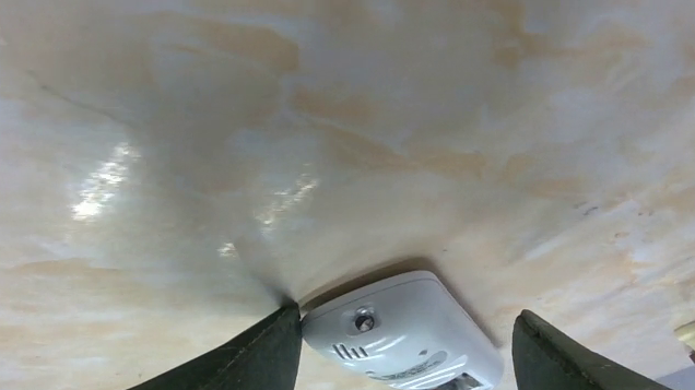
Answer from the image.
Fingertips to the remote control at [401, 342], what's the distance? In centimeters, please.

0.7 centimeters

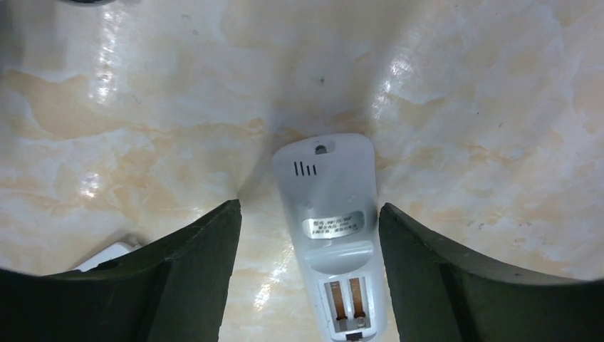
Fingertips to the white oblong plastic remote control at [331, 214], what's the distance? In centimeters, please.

1.9 centimeters

